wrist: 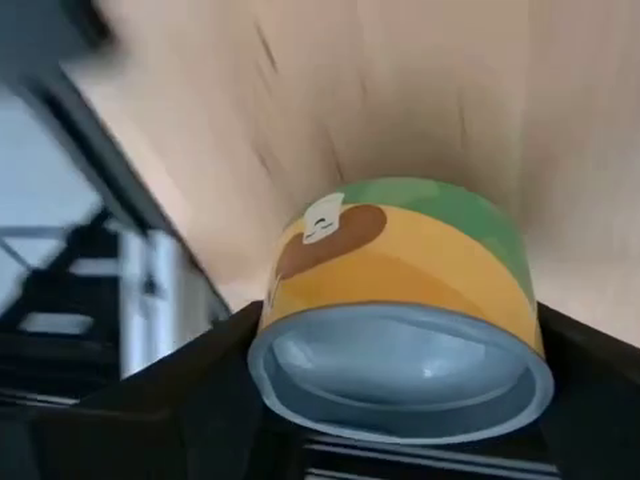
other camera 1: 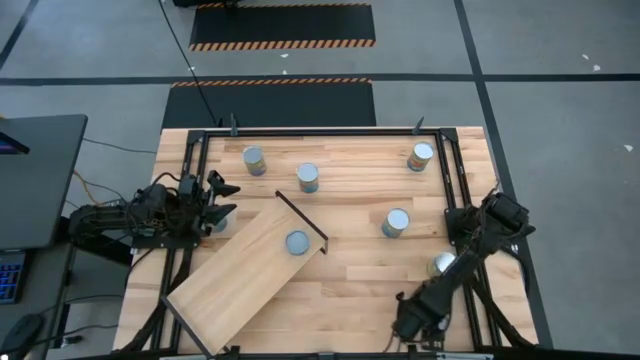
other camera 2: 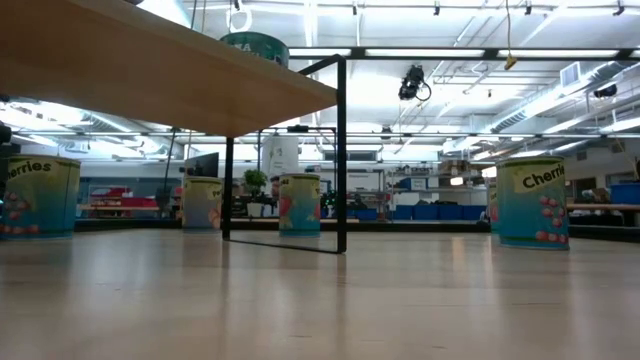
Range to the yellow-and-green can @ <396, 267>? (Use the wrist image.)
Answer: 0.072 meters.
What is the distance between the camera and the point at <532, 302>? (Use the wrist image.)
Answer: 0.081 meters.
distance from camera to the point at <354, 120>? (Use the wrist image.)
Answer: 0.097 meters.
